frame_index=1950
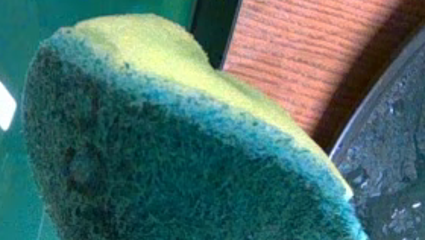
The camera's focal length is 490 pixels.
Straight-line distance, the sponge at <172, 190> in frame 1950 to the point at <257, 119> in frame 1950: 0.015 metres.
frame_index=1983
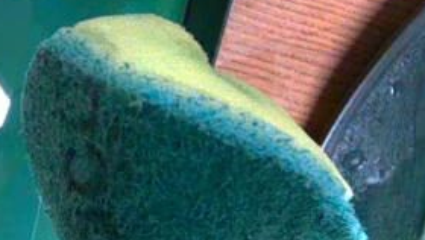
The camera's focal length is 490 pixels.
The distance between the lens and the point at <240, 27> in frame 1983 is 0.220 metres.
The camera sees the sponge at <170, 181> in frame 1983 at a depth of 0.065 metres.
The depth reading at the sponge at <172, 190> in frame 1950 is 0.066 metres.
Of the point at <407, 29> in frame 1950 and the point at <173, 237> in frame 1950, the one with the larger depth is the point at <407, 29> in frame 1950.
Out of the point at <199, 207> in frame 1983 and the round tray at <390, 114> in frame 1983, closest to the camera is the point at <199, 207> in frame 1983.
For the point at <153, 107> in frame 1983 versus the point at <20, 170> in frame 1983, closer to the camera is the point at <153, 107> in frame 1983.
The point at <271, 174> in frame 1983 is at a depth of 0.067 metres.
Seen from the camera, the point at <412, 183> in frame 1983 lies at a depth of 0.272 metres.
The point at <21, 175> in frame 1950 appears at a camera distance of 0.222 metres.
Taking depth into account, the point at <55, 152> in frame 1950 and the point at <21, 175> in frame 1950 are 0.168 metres apart.
